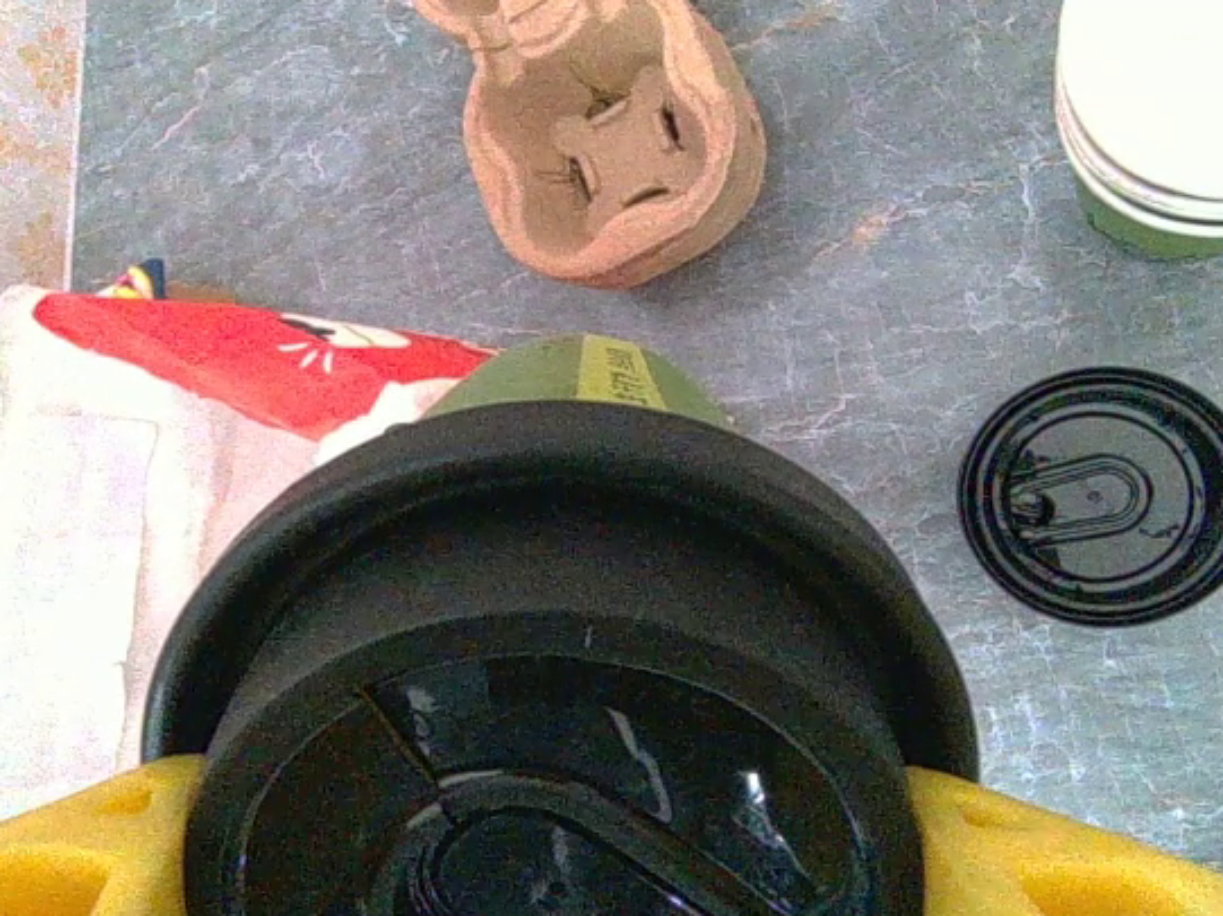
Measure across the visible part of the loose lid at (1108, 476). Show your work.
Real size ≈ 9.0 cm
Opposite edges: (1108, 367), (1108, 627)
Size in the image = 627 - 367 = 260 px
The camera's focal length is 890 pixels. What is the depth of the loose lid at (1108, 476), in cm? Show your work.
Depth = focal length * real size / size in the image = 890 * 9.0 / 260 = 30.8 cm
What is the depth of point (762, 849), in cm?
8.2
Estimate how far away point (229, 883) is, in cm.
7.8
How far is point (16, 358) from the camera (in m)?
0.23
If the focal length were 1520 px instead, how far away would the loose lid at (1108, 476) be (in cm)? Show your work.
Depth = focal length * real size / size in the image = 1520 * 9.0 / 260 = 52.6 cm
